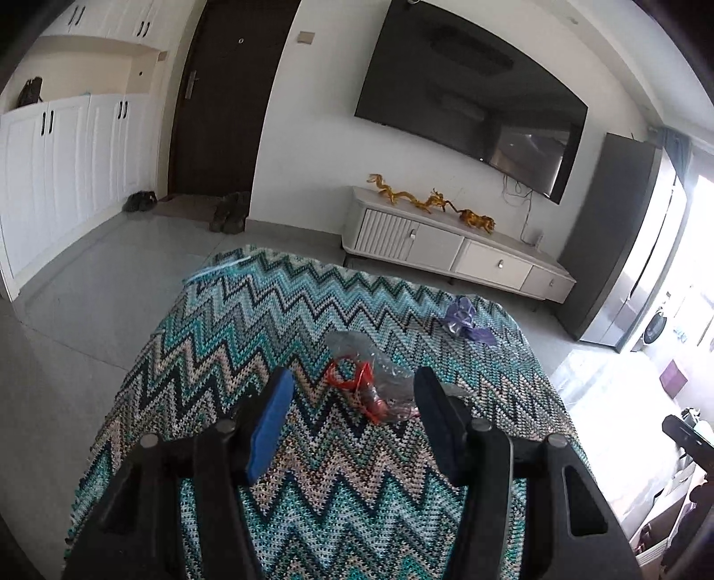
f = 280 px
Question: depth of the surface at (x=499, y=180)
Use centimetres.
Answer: 148.5

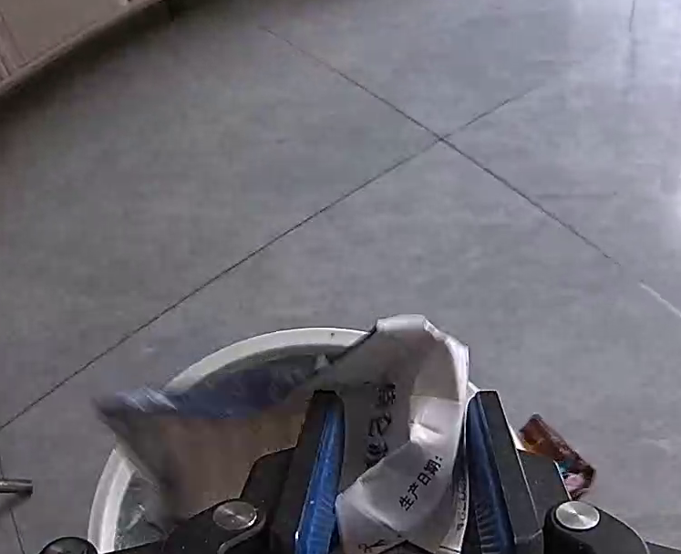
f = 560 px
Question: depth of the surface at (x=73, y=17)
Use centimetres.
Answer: 115.1

